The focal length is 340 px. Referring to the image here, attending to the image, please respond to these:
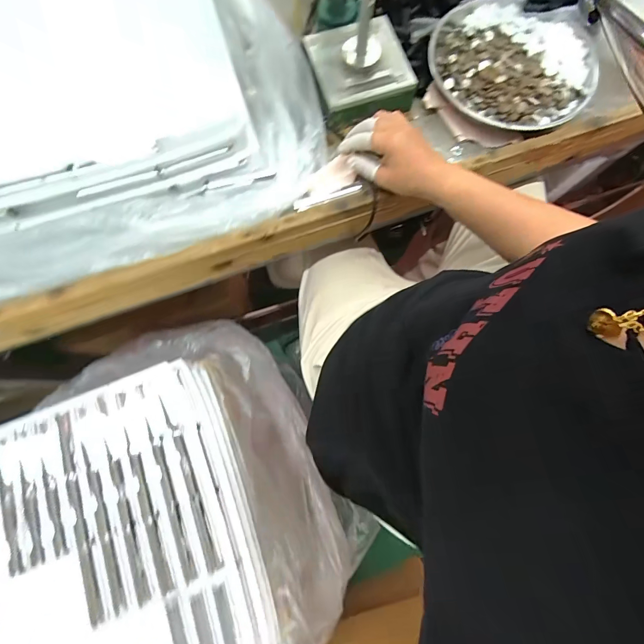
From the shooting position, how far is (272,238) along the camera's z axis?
0.433 meters

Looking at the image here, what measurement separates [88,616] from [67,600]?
0.034 meters

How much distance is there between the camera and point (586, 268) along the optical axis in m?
0.222

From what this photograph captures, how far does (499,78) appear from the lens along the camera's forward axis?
0.428m

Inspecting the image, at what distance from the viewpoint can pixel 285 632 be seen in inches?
20.87

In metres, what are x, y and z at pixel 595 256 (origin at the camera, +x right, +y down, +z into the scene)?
(0.187, -0.046, 0.226)

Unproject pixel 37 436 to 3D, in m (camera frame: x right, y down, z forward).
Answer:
(-0.400, 0.158, 0.504)

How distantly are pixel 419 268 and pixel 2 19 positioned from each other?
0.743 m

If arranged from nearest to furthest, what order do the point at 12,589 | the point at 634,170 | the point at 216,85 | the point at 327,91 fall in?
1. the point at 216,85
2. the point at 327,91
3. the point at 12,589
4. the point at 634,170

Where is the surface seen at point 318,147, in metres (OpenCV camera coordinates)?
(-0.004, -0.238, 0.447)

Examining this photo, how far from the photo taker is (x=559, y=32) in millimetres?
449

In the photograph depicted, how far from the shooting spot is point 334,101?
0.427 metres

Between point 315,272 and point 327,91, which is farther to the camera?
point 315,272

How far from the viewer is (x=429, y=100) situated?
45.3 centimetres

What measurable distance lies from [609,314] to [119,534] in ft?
1.956

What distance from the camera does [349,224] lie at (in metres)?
0.466

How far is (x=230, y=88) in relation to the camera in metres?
0.384

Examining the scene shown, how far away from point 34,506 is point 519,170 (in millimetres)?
831

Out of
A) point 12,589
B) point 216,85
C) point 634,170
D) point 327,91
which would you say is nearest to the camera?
point 216,85

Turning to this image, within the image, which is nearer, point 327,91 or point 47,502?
point 327,91

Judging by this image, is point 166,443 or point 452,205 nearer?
point 452,205

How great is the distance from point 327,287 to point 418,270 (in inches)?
13.25

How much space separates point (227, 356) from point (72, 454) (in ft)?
0.854
